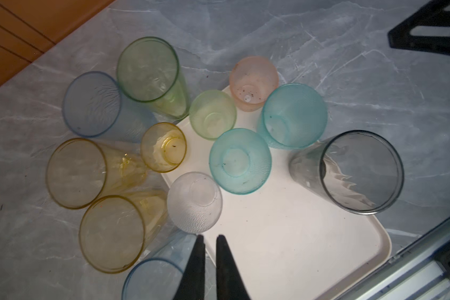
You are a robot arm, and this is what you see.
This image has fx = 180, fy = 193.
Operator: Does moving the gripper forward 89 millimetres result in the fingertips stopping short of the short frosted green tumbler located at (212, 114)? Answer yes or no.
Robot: yes
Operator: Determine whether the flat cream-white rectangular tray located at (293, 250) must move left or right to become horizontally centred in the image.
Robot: left
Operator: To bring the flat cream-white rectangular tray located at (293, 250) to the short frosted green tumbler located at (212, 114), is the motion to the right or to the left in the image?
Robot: left
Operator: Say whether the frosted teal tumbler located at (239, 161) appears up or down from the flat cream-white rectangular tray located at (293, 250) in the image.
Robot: up
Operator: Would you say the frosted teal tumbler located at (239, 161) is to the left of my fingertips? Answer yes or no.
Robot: no
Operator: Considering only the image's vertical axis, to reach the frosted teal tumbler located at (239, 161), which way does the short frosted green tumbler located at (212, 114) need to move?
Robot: down
